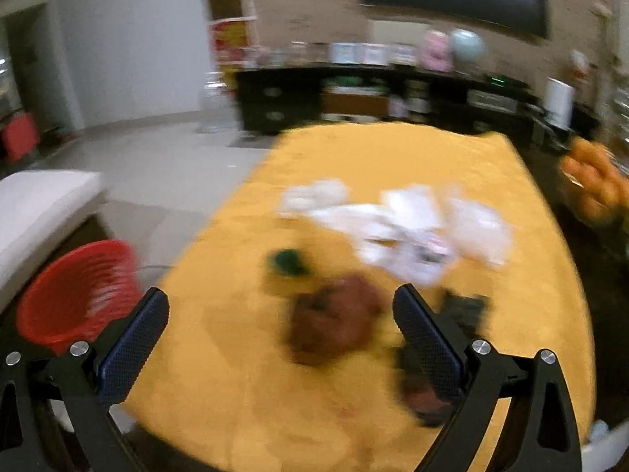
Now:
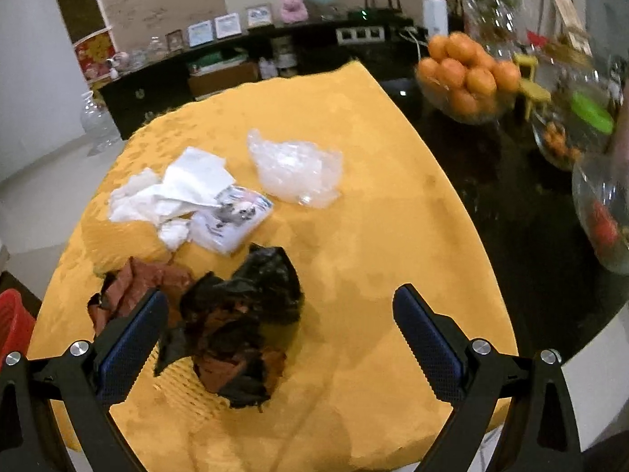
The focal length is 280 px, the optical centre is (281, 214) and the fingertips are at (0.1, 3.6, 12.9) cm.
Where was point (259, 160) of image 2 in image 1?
[459, 214]
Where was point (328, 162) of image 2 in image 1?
[507, 233]
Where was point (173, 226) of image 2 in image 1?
[373, 247]
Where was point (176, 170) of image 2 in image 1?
[400, 199]
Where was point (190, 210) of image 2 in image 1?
[396, 239]
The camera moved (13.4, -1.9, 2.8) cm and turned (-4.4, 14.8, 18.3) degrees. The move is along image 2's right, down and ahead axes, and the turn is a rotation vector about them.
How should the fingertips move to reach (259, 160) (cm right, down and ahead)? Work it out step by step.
Match in image 1: (459, 214)
Lens distortion: too large to triangulate
Estimated depth ≈ 27.3 cm
Right of the camera = (x − centre x) × depth ÷ focal length = (259 − 281) × 27.3 ÷ 280 = -2.1 cm
Down from the camera = (y − centre y) × depth ÷ focal length = (160 − 214) × 27.3 ÷ 280 = -5.3 cm
From the fingertips = (right, down, depth) − fingertips = (-2.1, -5.3, 27.3) − (0.1, 3.6, 12.9) = (-2.2, -8.9, 14.4) cm
Is that point where the fingertips would close? no
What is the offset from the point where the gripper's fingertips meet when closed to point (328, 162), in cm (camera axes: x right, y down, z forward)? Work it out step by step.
Match in image 1: (507, 233)
Lens distortion: too large to triangulate
Estimated depth ≈ 26.4 cm
Right of the camera = (x − centre x) × depth ÷ focal length = (328 − 281) × 26.4 ÷ 280 = 4.4 cm
Down from the camera = (y − centre y) × depth ÷ focal length = (162 − 214) × 26.4 ÷ 280 = -4.9 cm
From the fingertips = (right, down, depth) − fingertips = (4.4, -4.9, 26.4) − (0.1, 3.6, 12.9) = (4.3, -8.5, 13.5) cm
Is that point where the fingertips would close? no
